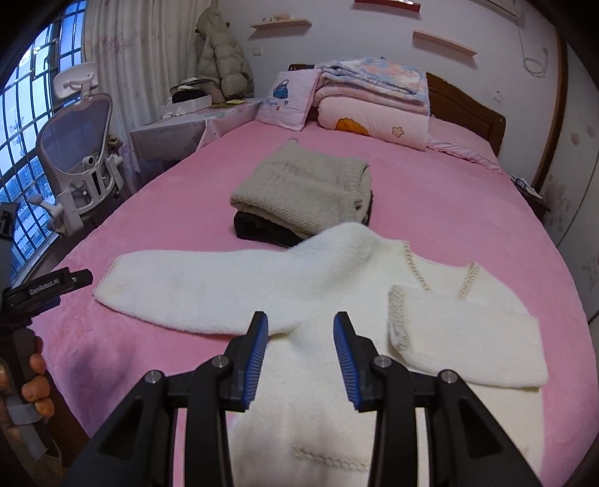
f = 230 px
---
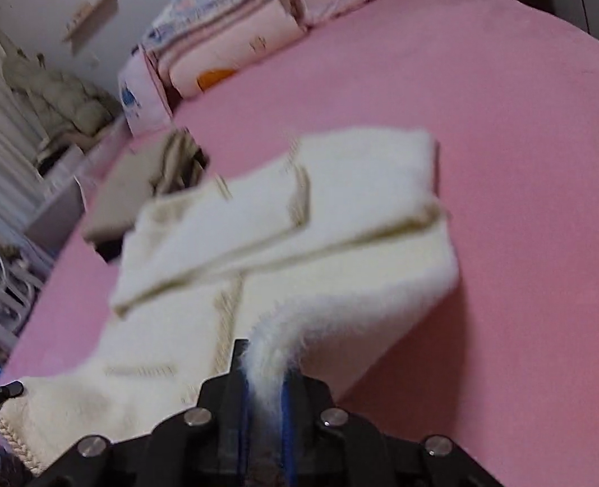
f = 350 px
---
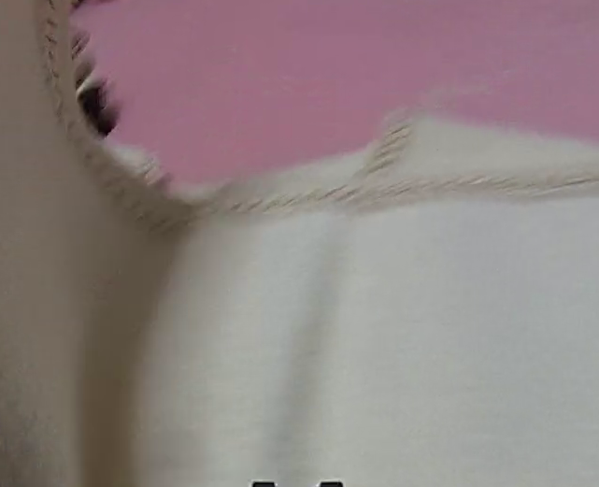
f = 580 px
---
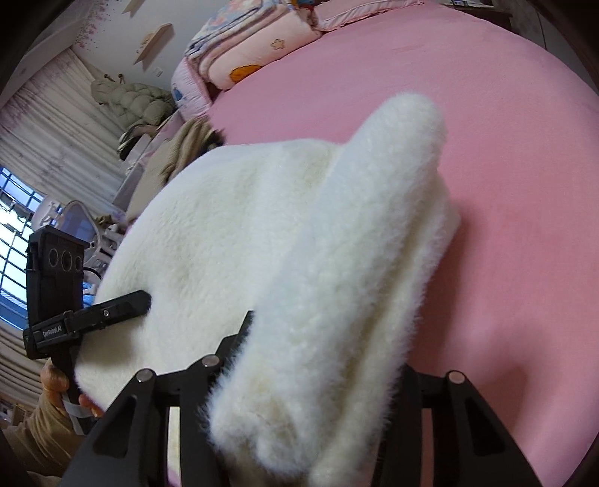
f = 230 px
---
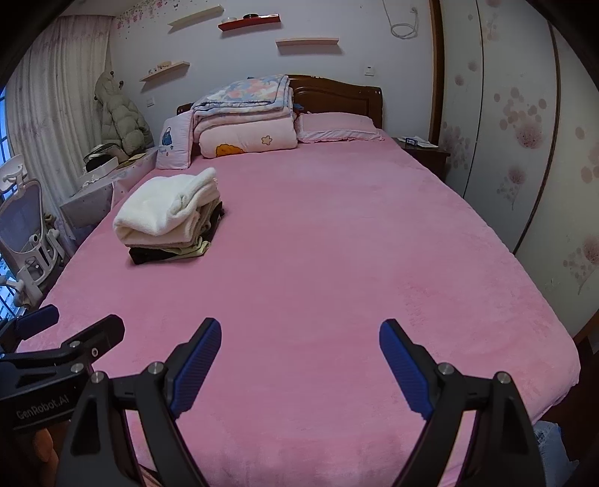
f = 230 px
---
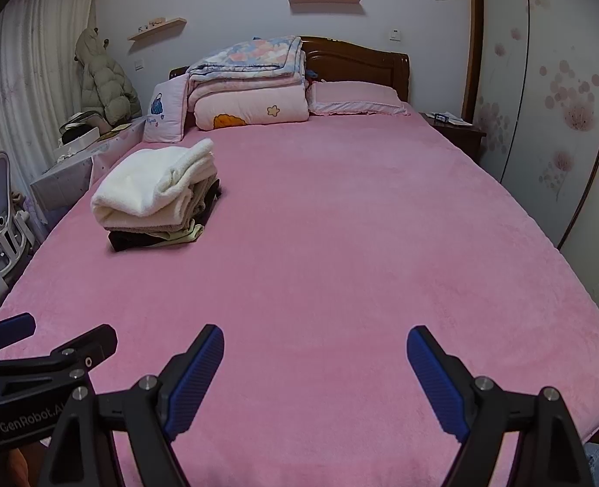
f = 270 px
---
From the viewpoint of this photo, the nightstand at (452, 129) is 1450 mm away.
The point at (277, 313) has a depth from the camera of 424 mm.
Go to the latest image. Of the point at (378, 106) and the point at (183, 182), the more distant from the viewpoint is the point at (378, 106).
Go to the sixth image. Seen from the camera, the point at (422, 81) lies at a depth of 1620 mm.
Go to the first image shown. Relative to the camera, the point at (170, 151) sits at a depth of 1013 mm.
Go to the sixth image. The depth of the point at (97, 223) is 689 mm.
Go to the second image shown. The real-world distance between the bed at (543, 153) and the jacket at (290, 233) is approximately 329 mm.
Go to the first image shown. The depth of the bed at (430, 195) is 662 mm.
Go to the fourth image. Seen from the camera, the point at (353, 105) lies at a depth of 314 mm.
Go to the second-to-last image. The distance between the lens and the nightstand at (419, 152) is 1473 mm.
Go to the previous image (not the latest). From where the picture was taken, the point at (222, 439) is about 258 mm away.
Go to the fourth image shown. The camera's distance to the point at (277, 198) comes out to 161 mm.
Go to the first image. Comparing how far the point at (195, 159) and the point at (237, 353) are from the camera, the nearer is the point at (237, 353).
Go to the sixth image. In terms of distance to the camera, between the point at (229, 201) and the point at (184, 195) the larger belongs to the point at (229, 201).
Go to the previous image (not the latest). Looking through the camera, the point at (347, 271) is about 513 mm away.
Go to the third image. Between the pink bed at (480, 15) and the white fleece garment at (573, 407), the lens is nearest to the white fleece garment.
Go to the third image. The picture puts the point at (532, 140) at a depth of 312 mm.
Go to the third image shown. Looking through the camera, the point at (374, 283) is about 251 mm away.
